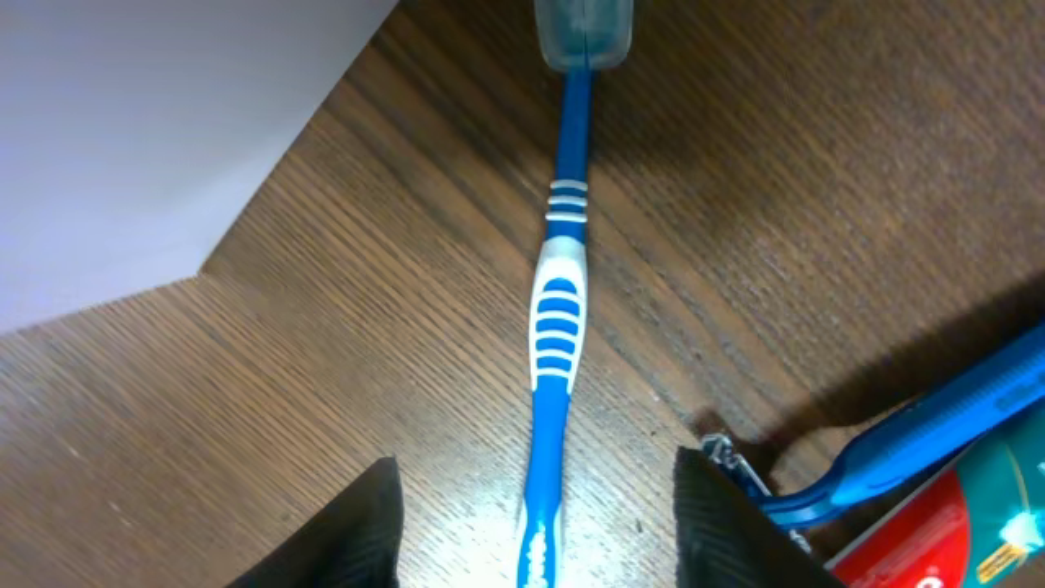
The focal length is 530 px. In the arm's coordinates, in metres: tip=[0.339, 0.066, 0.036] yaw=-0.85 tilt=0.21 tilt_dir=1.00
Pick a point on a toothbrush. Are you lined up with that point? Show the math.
Toothbrush: at (557, 299)
Where the gripper would land: (526, 400)
Offset right in the picture ≈ 0.007 m
Offset up in the picture ≈ 0.027 m
Picture right, in the arm's axes = (cos(yaw), sin(yaw)) = (cos(-0.85), sin(-0.85)) = (0.660, -0.751)
Picture up, in the arm's axes = (-sin(yaw), cos(yaw)) = (0.751, 0.660)
Move = offset right × picture right + offset up × picture up = 0.007 × (0.660, -0.751) + 0.027 × (0.751, 0.660) = (0.025, 0.013) m
New position = tip + move = (0.339, 0.066) + (0.025, 0.013) = (0.364, 0.079) m
Distance to move = √(0.025² + 0.013²) = 0.028 m
Lined up (within 0.02 m)? 0.028 ≥ 0.02, so no
